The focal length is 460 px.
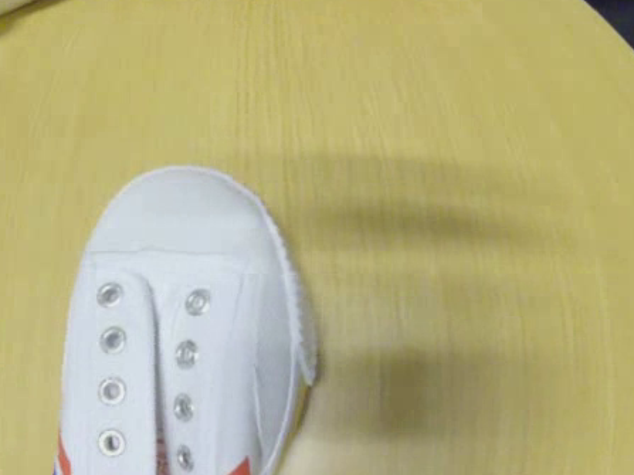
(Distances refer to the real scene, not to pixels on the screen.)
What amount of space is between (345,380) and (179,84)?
18.3 cm

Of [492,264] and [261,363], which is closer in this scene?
[261,363]

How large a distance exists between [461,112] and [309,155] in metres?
0.082

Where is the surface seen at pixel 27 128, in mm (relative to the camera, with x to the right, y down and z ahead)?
(-155, -82, 216)

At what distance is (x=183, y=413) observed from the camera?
122mm

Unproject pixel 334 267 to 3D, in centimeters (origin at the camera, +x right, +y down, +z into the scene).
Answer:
(0.6, 1.3, 17.3)

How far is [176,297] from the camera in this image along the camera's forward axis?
5.40 inches

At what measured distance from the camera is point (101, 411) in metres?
0.115

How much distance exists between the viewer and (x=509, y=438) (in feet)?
0.479

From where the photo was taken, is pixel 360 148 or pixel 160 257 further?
pixel 360 148

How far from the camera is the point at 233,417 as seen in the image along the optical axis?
0.395 feet

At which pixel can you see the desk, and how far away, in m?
(509, 246), 0.178 m

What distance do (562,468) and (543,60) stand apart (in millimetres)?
251

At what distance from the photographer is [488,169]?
195 mm

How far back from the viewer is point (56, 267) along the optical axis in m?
0.174

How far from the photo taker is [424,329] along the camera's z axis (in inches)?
6.42

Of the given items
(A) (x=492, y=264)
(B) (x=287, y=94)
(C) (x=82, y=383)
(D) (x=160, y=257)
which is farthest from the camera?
(B) (x=287, y=94)

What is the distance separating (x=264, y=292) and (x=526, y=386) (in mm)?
108

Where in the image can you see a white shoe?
(175, 359)
